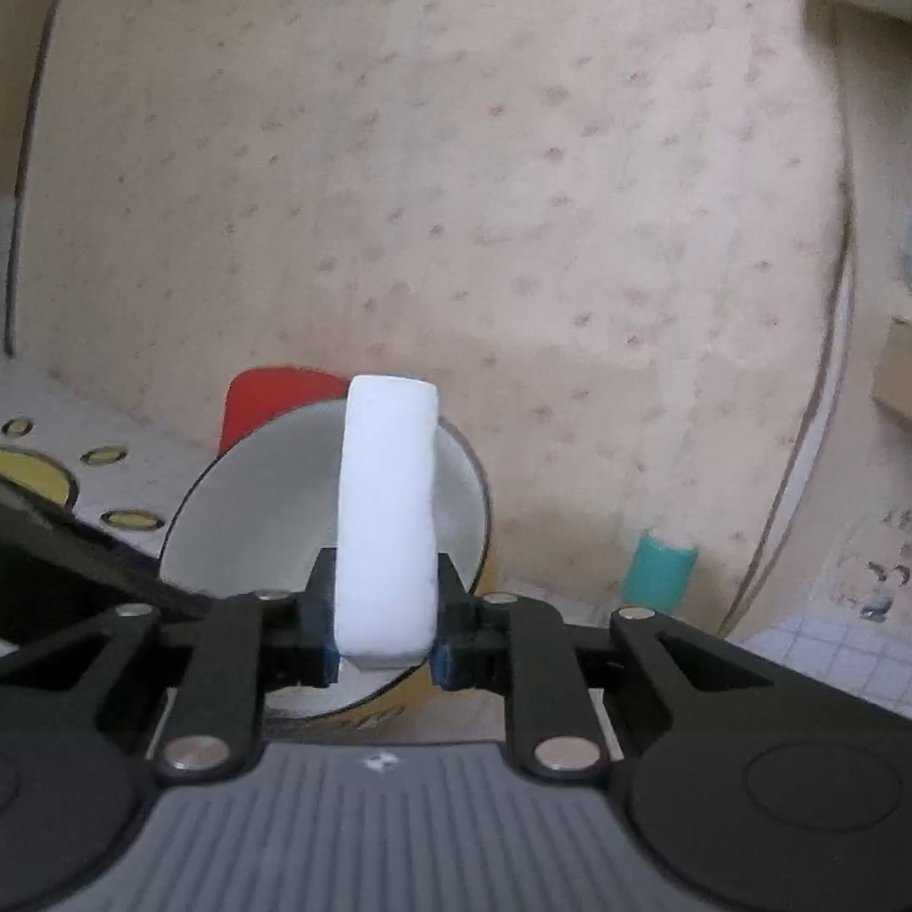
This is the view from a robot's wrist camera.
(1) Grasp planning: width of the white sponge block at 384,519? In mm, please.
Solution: Close to 16 millimetres.
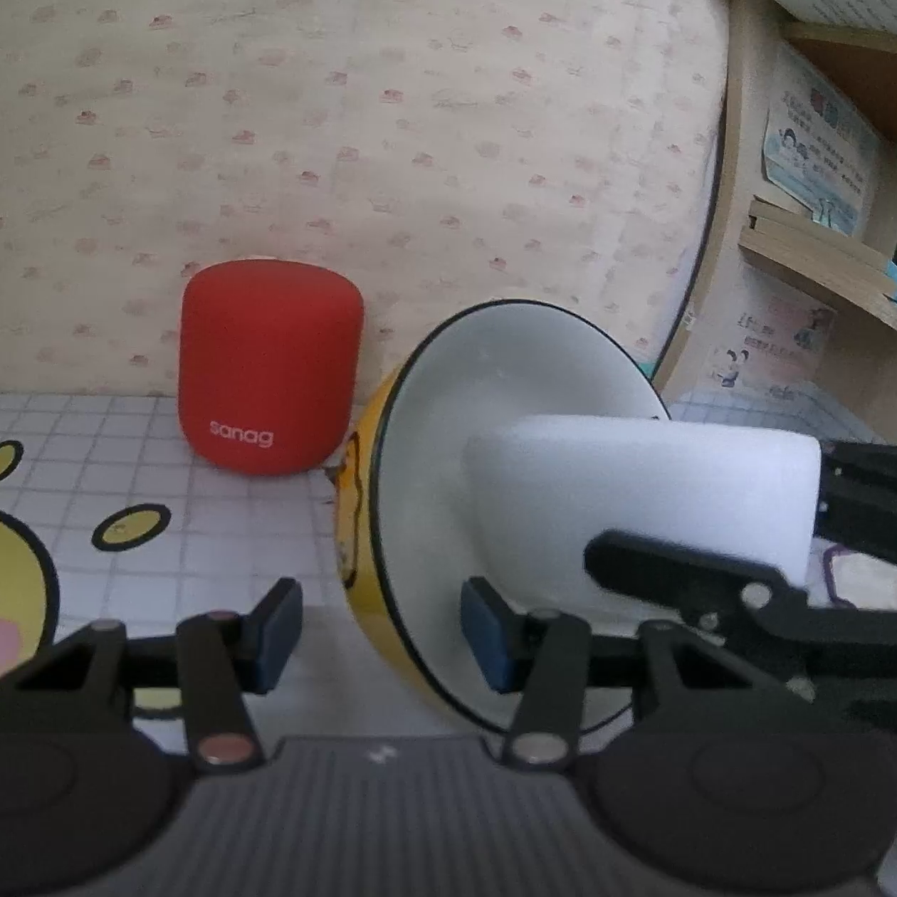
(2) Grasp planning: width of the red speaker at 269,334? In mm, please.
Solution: Close to 72 millimetres.
